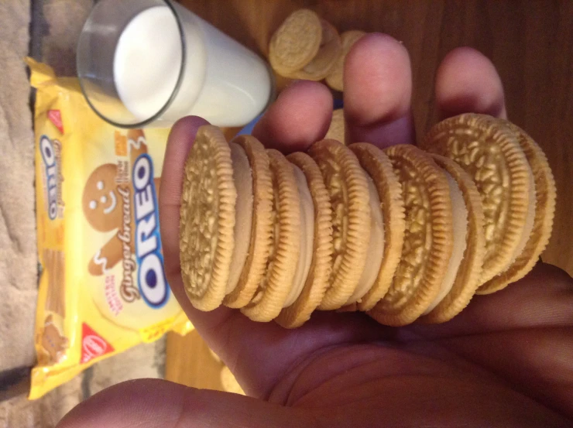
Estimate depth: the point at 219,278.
about 0.128 m
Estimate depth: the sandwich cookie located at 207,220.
about 0.132 m
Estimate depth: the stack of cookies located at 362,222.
about 0.128 m
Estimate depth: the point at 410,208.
about 0.136 m
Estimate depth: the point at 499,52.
about 0.182 m
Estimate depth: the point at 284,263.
about 0.128 m
